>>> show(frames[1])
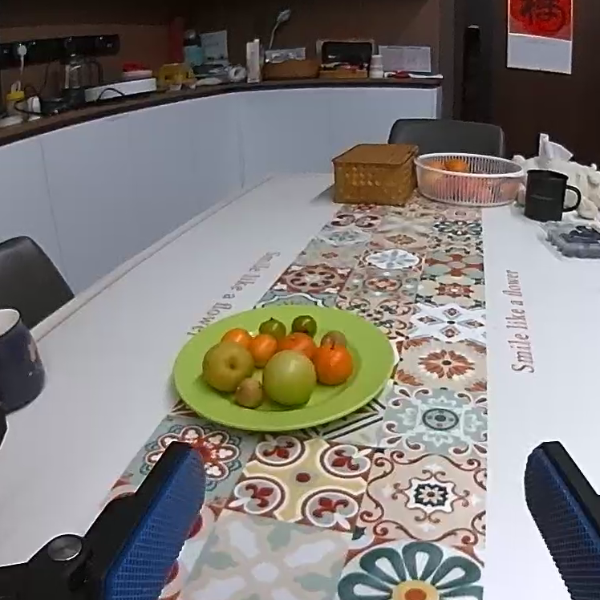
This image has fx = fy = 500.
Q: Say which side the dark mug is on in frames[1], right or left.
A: Left
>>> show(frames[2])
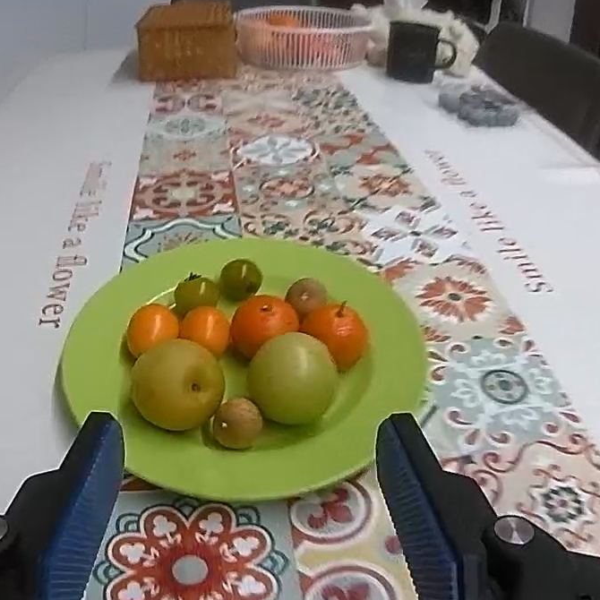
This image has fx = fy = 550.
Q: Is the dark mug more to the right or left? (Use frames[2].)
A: Right
